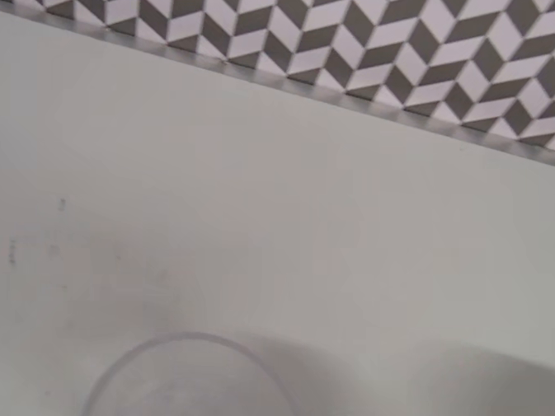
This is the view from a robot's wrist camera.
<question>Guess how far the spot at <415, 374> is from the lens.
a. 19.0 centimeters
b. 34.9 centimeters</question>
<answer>b</answer>
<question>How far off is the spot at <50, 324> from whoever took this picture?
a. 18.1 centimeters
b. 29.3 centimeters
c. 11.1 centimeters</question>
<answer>b</answer>
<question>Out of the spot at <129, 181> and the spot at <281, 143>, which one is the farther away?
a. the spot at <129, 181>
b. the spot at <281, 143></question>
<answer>b</answer>
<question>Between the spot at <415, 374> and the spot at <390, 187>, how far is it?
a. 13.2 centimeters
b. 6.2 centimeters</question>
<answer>a</answer>
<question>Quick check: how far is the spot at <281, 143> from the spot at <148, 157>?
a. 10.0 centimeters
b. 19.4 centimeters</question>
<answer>a</answer>
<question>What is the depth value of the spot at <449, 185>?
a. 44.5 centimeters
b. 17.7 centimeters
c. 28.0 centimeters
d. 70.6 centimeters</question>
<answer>a</answer>
